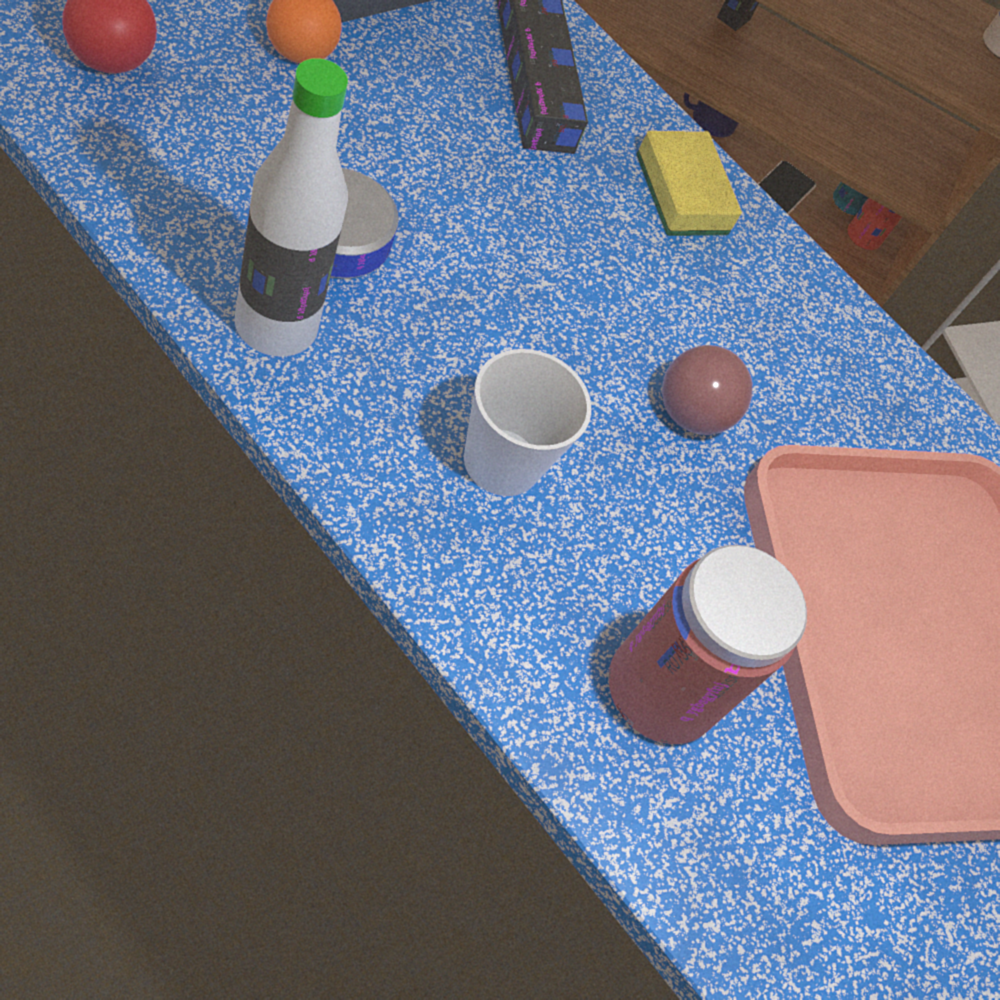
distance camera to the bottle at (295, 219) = 79.7 centimetres.
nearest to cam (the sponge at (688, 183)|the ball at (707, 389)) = The ball.
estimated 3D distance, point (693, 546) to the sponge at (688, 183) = 33.2 centimetres.
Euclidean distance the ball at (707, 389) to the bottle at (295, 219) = 31.9 centimetres.
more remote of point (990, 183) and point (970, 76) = Point (990, 183).
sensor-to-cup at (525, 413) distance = 91.3 centimetres.
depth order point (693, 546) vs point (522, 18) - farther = Point (522, 18).
